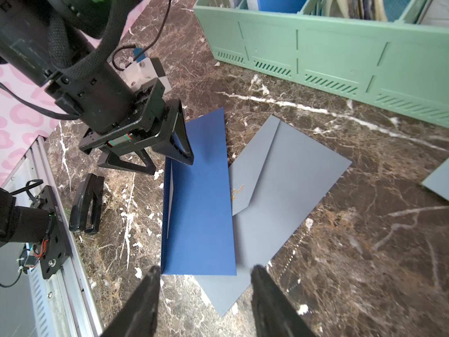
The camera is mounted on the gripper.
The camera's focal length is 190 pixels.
The grey envelope near column 293, row 175 is the target. Which way does the blue envelope near column 200, row 210 have to move in the image to reach it, right or left?
right
If the gripper moves 10 inches straight forward, do its fingertips undershoot the position level with the blue envelope near column 200, row 210?
no
